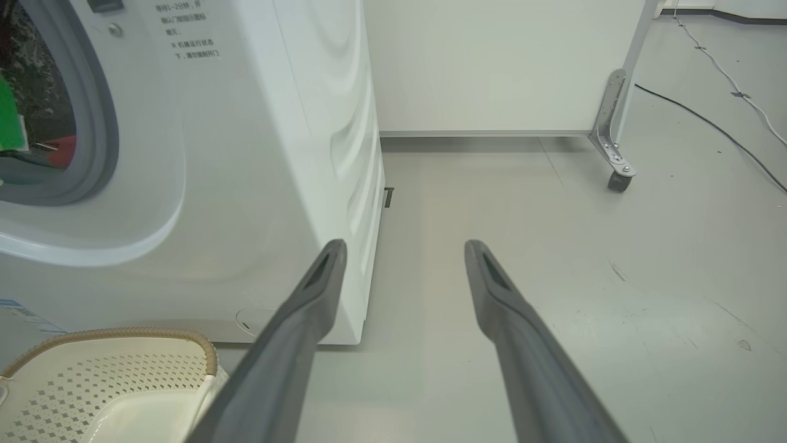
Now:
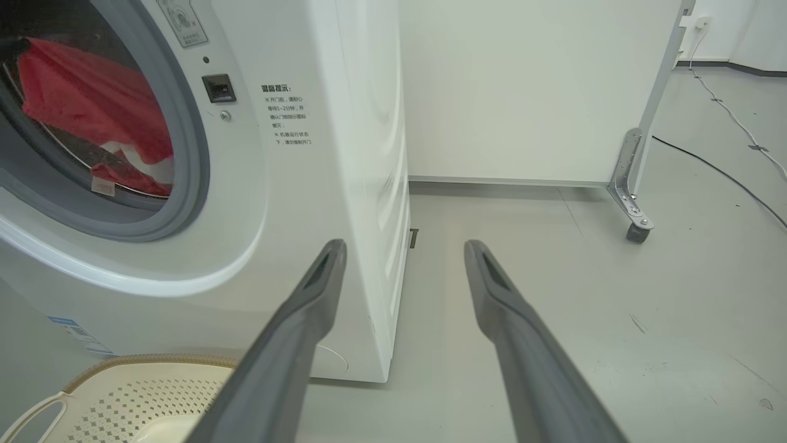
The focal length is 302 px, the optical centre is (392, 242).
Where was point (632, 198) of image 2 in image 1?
[614, 147]
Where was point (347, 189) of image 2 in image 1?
[275, 117]
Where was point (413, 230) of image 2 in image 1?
[388, 189]
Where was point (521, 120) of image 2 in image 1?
[497, 61]
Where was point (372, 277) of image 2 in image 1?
[328, 231]
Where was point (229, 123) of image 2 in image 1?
[121, 40]
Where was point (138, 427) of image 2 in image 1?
[98, 406]
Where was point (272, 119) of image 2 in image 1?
[164, 24]
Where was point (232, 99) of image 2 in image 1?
[119, 7]
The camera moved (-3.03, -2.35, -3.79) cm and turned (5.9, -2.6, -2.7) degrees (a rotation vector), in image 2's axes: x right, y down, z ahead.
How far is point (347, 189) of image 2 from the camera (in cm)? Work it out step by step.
In image 1: (275, 117)
Lens distortion: small
With the camera's turn undone = (275, 117) rotated by (-5.9, 2.6, 2.7) degrees = (299, 149)
Parallax in x = 299 − 347 = -48 px
Pixels from centre = 299 − 392 = -93 px
Depth = (focal length × move right − pixels from centre × move ahead) ÷ parallax = (302 × (-3.03) − (-93) × (-3.79)) ÷ (-48) = (-915.06 − 352.47) ÷ (-48) = -1267.53 ÷ (-48) = 26.4 cm
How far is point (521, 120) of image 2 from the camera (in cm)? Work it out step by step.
In image 1: (497, 61)
Lens distortion: small
With the camera's turn undone = (497, 61) rotated by (-5.9, 2.6, 2.7) degrees = (514, 103)
Parallax in y = 103 − 120 = -17 px
Pixels from centre = 103 − 242 = -139 px
Depth = (focal length × move down − pixels from centre × move ahead) ÷ parallax = (302 × (-2.35) − (-139) × (-3.79)) ÷ (-17) = (-709.7 − 526.81) ÷ (-17) = -1236.51 ÷ (-17) = 72.7 cm
